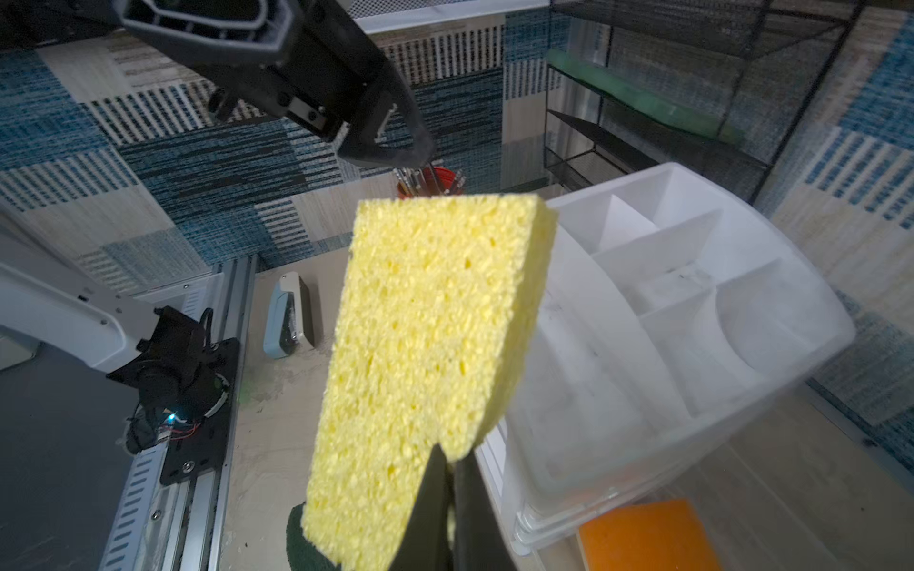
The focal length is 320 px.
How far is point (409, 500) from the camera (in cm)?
9.7
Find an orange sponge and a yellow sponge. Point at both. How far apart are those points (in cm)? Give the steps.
Orange sponge: pixel (652, 536), depth ~ 30.8 cm
Yellow sponge: pixel (449, 260), depth ~ 9.9 cm
Offset across the image ~ 30.4 cm
Depth offset = 30.8 - 9.9 = 20.9 cm
Distance = sqrt(offset across the image**2 + depth offset**2) = sqrt(30.4**2 + 20.9**2) = 36.9 cm
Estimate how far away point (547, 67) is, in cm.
65.4
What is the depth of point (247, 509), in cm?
38.0
